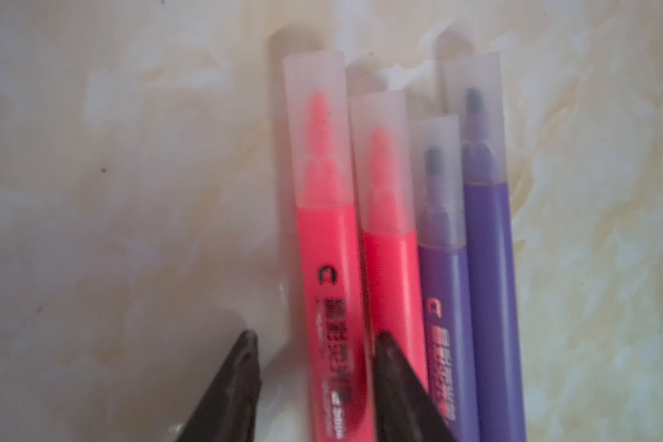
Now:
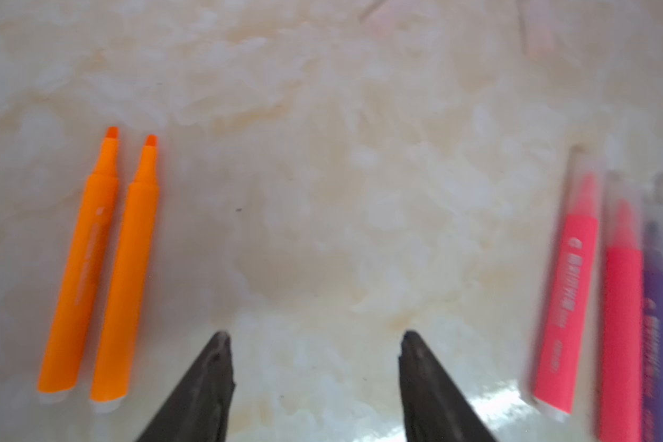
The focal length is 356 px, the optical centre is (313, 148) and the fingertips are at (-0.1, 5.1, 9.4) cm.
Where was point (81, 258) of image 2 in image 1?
out of view
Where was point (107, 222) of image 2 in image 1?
out of view
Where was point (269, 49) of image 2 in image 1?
out of view
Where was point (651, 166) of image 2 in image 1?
[427, 23]
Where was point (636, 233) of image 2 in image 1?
[402, 198]
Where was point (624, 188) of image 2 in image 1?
[379, 97]
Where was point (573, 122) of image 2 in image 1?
out of view
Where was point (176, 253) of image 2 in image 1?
out of view
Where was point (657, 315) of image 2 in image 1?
[445, 324]
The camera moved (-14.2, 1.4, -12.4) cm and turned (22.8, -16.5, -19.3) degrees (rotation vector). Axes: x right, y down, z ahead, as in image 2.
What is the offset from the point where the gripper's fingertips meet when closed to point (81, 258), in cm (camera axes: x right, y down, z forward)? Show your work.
Match in image 1: out of view, so can't triangulate
Depth ≈ 17.4 cm
Right of the camera ≈ -11.3 cm
Down from the camera ≈ 5.0 cm
Offset = (right, down, depth) − fingertips = (-11.3, 5.0, 17.4) − (-0.1, 5.1, 9.4) = (-11.2, -0.1, 8.0) cm
Between the fingers? no
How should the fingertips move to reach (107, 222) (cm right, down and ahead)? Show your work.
Match in image 1: out of view, so can't triangulate
Depth ≈ 18.4 cm
Right of the camera ≈ -10.7 cm
Down from the camera ≈ 3.6 cm
Offset = (right, down, depth) − fingertips = (-10.7, 3.6, 18.4) − (-0.1, 5.1, 9.4) = (-10.6, -1.5, 9.0) cm
Between the fingers? no
